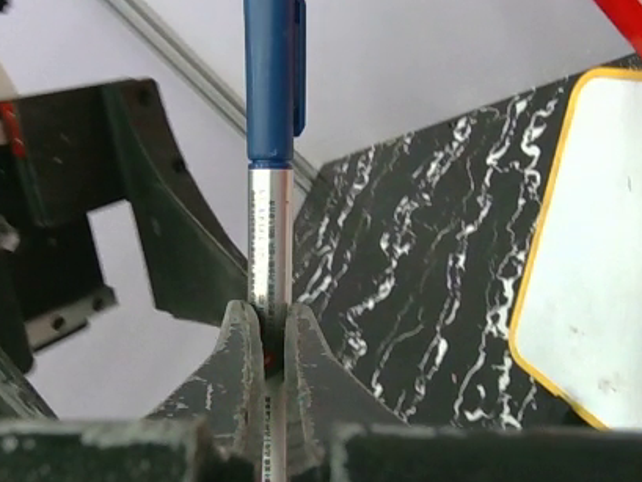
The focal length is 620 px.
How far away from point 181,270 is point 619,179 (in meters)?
0.276

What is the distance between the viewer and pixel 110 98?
0.241m

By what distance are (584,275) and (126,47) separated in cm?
66.2

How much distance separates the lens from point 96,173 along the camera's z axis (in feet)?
0.798

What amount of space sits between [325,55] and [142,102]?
0.574 metres

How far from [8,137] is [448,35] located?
1.885ft

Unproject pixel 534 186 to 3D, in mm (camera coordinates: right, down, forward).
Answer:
(204, -53, 603)

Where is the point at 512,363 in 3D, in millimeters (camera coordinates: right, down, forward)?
(149, 96, 488)

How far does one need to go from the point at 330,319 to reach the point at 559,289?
1.026ft

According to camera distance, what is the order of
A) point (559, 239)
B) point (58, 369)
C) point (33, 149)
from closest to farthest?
point (33, 149)
point (559, 239)
point (58, 369)

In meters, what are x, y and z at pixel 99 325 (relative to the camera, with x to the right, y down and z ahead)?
(-0.272, 0.104, 0.740)

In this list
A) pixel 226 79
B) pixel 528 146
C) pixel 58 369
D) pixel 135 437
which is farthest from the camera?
pixel 226 79

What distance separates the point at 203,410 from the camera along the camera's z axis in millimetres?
85

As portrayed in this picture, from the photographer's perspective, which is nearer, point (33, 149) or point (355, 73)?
point (33, 149)

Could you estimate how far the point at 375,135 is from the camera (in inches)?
34.38

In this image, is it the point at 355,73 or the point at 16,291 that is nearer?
the point at 16,291

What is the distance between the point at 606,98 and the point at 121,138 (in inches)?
11.85

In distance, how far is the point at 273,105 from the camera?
0.136m

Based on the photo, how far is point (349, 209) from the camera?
0.823 m

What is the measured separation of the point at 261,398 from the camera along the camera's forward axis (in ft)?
0.294

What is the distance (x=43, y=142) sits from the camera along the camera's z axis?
0.225 meters

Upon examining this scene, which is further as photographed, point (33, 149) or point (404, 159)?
point (404, 159)

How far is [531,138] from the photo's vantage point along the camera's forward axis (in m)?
0.653
